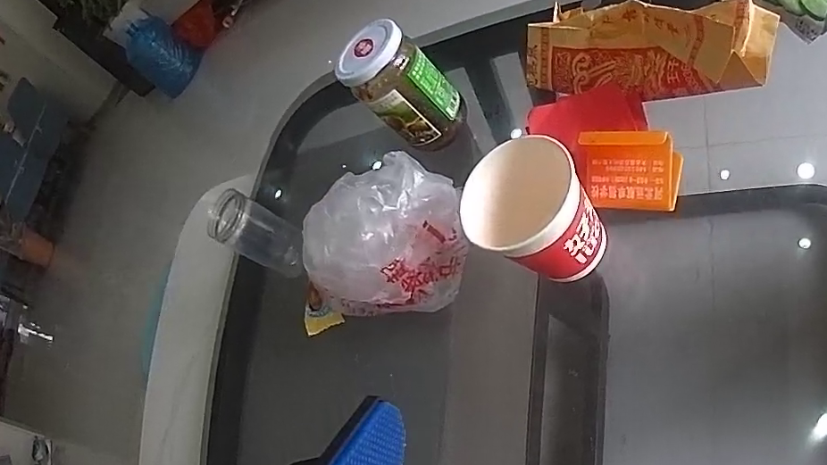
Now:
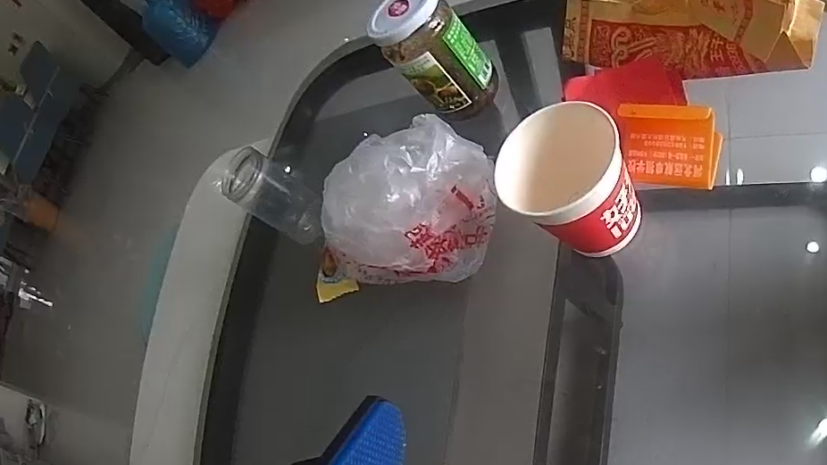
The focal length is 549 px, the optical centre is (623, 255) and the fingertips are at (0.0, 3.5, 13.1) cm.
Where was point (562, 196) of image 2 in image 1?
[524, 229]
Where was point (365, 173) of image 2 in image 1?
[340, 214]
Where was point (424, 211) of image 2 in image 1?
[398, 247]
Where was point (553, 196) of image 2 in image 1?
[515, 230]
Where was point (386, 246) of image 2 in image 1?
[364, 282]
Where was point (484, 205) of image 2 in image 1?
[456, 237]
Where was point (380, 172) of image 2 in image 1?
[354, 212]
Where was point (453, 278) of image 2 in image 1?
[430, 309]
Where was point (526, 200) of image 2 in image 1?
[490, 234]
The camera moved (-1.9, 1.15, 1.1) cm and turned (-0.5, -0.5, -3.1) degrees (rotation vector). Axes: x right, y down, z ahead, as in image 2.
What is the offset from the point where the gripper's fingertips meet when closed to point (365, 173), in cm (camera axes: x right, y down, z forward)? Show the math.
In image 1: (340, 214)
Lens distortion: too large to triangulate
Depth ≈ 31.7 cm
Right of the camera ≈ -16.3 cm
Down from the camera ≈ -5.2 cm
From the fingertips = (right, down, depth) - fingertips = (-16.3, -5.2, 31.7) - (0.0, 3.5, 13.1) = (-16.3, -8.7, 18.6) cm
Between the fingers? no
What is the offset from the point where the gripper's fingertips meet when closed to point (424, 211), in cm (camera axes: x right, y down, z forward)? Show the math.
In image 1: (398, 247)
Lens distortion: too large to triangulate
Depth ≈ 32.7 cm
Right of the camera ≈ -12.4 cm
Down from the camera ≈ -2.8 cm
From the fingertips = (right, down, depth) - fingertips = (-12.4, -2.8, 32.7) - (0.0, 3.5, 13.1) = (-12.4, -6.3, 19.6) cm
Between the fingers? no
